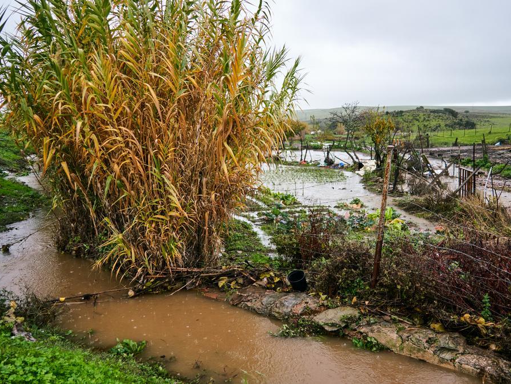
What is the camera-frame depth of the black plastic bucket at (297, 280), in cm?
508.6
